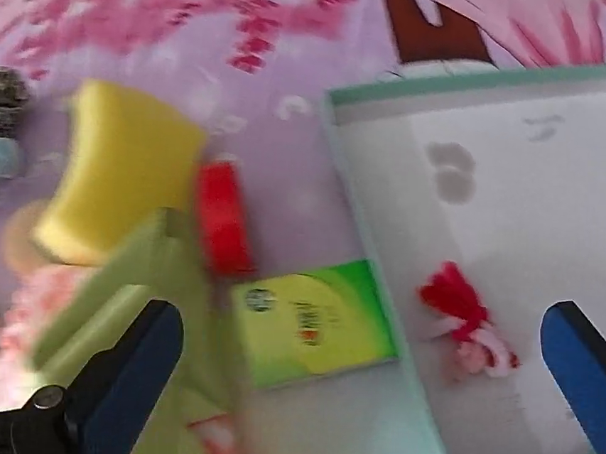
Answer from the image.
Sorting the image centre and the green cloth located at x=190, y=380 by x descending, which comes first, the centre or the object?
The centre.
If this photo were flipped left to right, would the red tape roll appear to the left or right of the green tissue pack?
Right.
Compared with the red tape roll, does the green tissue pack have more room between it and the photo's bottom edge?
No.
